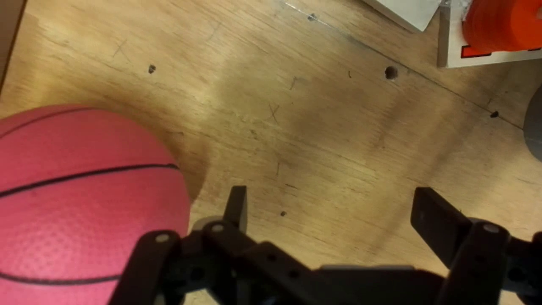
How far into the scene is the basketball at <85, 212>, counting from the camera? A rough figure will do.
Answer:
About 5 in from the camera.
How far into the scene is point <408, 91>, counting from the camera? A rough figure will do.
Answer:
About 9 in from the camera.
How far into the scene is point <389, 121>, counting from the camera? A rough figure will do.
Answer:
About 9 in from the camera.
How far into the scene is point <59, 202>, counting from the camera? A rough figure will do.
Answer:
About 5 in from the camera.
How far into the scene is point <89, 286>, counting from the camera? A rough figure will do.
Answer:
About 5 in from the camera.
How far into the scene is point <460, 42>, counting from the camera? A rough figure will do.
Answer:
About 8 in from the camera.
